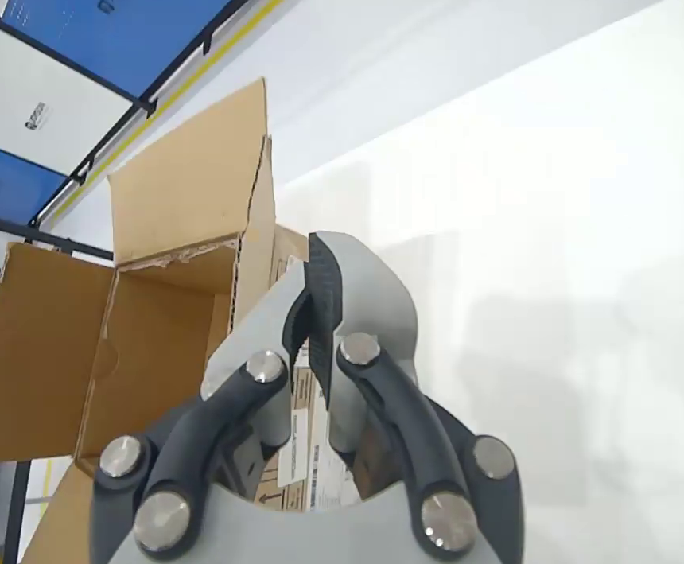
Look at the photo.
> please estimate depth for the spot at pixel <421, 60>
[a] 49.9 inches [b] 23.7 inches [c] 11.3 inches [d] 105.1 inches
[a] 49.9 inches
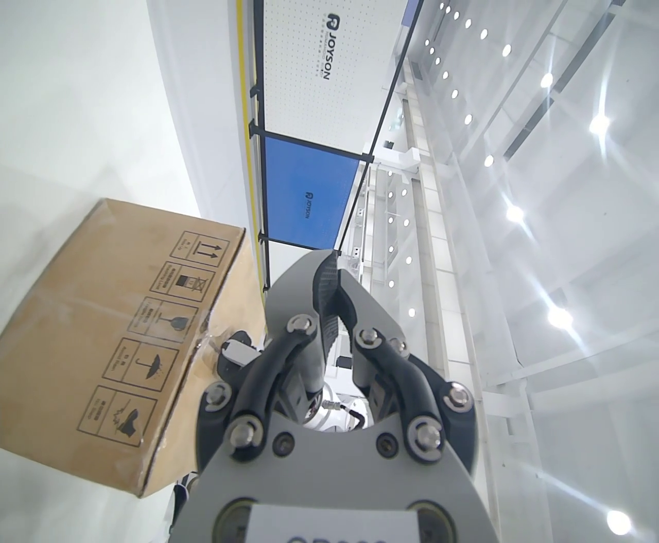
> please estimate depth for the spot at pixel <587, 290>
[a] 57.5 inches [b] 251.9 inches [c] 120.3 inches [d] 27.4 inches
[c] 120.3 inches
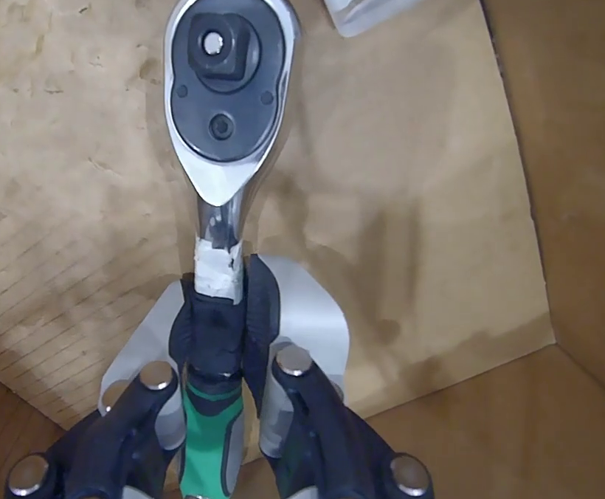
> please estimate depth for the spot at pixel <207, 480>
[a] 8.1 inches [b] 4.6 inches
[b] 4.6 inches
